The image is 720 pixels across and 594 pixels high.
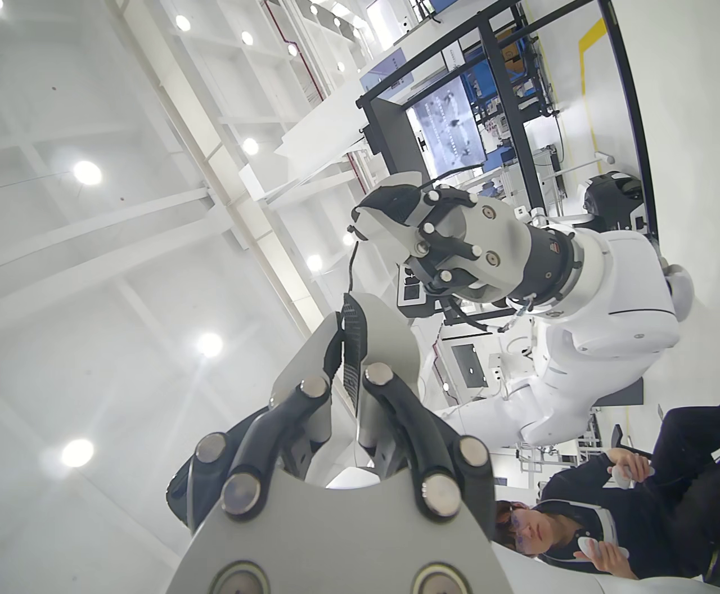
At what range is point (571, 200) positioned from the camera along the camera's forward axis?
280.0cm

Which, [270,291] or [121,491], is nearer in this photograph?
[121,491]

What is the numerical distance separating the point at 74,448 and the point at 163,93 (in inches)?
136.95

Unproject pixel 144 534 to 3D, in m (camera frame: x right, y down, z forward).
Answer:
(-1.742, 2.039, 2.156)

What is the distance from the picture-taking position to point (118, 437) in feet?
7.195

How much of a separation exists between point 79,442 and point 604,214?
162.45 inches

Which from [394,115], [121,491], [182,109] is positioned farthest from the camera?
[182,109]

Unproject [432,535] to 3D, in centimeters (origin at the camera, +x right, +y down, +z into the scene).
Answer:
(1.6, 4.7, 5.1)

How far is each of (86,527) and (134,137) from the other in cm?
349.0

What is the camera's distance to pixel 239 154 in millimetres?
3048

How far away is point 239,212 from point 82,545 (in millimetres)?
3230

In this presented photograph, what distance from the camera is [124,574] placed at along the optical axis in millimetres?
1986

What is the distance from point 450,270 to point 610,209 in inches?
84.91

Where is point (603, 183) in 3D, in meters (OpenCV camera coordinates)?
(1.614, -0.703, 1.602)

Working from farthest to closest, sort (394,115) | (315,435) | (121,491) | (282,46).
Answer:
(282,46) > (121,491) > (394,115) > (315,435)

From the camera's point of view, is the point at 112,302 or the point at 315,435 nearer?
the point at 315,435

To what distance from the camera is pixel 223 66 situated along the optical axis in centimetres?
318.7

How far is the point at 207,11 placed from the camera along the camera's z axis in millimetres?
2992

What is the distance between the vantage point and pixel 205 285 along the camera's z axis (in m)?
2.867

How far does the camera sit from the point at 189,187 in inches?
116.16

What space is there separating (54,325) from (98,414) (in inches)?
31.58

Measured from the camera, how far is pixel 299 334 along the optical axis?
11.437 feet

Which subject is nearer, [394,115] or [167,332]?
[394,115]
